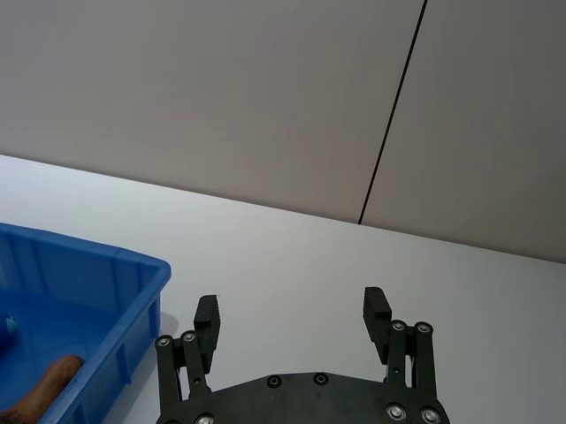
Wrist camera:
Of pixel x=26, y=55 and pixel x=227, y=265, which sits deeper in the scene? -> Seen from the camera, of pixel x=26, y=55 and pixel x=227, y=265 the further one is pixel x=26, y=55.
What's the depth of pixel x=353, y=374 in this frame? -> The z-distance from the camera to pixel x=353, y=374 is 31.6 cm.
Could you estimate how far pixel x=54, y=359 is from the camera? -> Along the camera's viewing axis, pixel x=54, y=359 is 28.0 cm out.
In this picture, how far from the camera is pixel x=281, y=206? -> From where the picture was taken, pixel x=281, y=206 is about 57.4 cm away.
What's the distance from my viewpoint to pixel x=466, y=246? -> Relative to the camera, pixel x=466, y=246 sits at a depth of 55.6 cm.
For this image, is pixel x=239, y=86 less than 73 cm away from the camera? -> Yes
